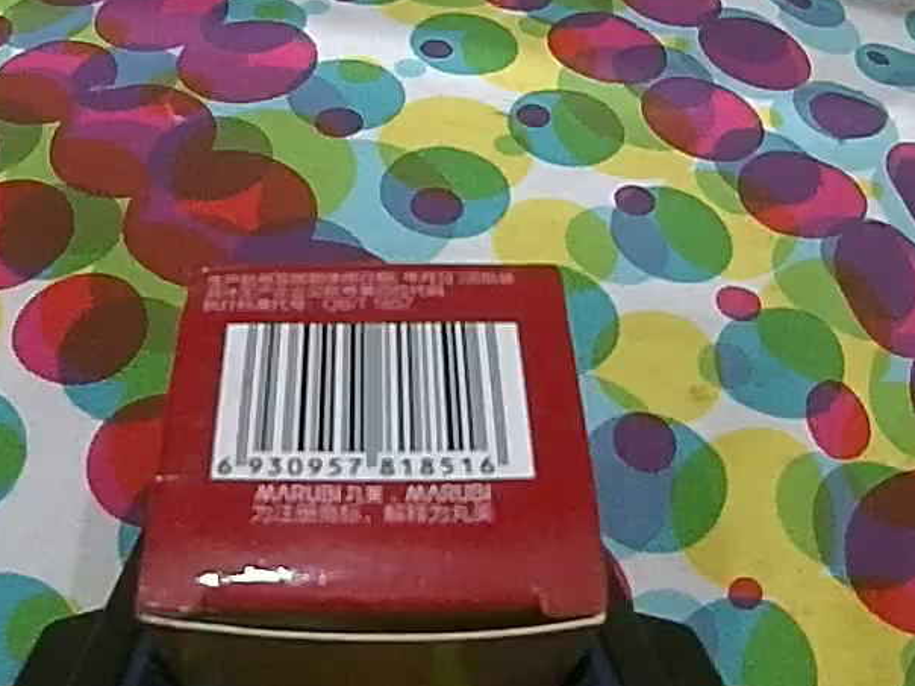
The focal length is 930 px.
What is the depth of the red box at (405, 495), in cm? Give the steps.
Physical size ≈ 4.3 cm
Edge pixels: (149, 495), (593, 495)
Apparent size = 593 − 149 = 444 px
Depth = focal length × physical size ÷ apparent size = 930 × 4.3 ÷ 444 = 9.0 cm
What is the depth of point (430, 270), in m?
0.105
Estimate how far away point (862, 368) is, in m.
0.153
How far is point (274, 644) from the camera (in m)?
0.084
